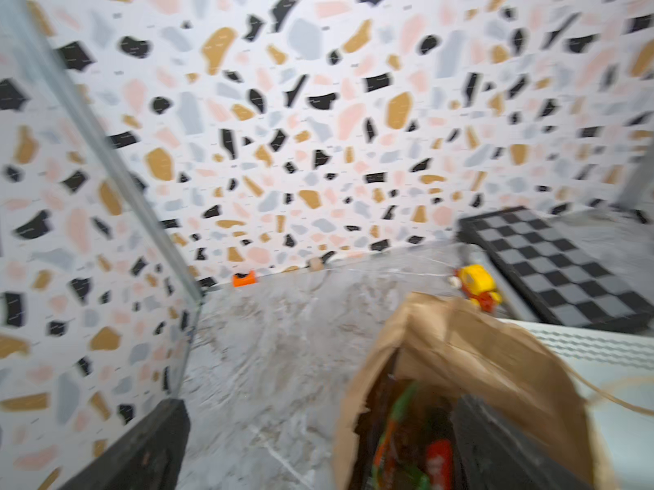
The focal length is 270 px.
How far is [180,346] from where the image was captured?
25.69 inches

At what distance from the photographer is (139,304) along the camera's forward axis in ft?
1.807

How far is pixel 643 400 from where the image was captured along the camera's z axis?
16.71 inches

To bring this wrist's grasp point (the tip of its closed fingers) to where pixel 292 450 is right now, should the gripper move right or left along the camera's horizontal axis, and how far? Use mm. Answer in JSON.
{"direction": "left", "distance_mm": 56}

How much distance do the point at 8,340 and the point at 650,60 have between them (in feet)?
3.844

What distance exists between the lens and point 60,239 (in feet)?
1.374

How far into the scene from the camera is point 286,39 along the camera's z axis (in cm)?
47.4

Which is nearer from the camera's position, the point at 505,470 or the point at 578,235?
the point at 505,470

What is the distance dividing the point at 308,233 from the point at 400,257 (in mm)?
246

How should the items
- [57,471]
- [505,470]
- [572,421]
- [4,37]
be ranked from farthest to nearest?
[4,37], [57,471], [572,421], [505,470]

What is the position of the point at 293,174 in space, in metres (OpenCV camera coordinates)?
(-0.075, -0.144, 0.610)

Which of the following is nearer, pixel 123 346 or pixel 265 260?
pixel 123 346

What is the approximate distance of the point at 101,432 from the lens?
416 mm

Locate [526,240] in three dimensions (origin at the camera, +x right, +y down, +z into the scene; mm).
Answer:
(461, -9, 648)

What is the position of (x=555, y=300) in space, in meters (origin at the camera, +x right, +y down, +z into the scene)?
(0.430, 0.098, 0.525)

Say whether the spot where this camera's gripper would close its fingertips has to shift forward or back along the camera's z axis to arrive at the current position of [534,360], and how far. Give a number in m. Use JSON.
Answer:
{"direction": "forward", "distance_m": 0.137}

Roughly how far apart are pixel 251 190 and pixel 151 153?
0.196 m

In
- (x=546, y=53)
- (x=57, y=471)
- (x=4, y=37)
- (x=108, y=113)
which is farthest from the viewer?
(x=546, y=53)

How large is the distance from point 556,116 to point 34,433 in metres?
1.049

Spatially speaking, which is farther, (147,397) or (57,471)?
(147,397)

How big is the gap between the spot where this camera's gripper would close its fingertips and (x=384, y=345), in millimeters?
170

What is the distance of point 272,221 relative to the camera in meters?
0.670

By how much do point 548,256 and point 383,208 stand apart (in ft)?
1.208

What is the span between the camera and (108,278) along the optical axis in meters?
0.490

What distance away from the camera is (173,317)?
64.6 cm

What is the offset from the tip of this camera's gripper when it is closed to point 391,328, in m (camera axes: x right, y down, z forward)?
(0.063, 0.021, 0.168)

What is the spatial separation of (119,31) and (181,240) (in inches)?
14.81
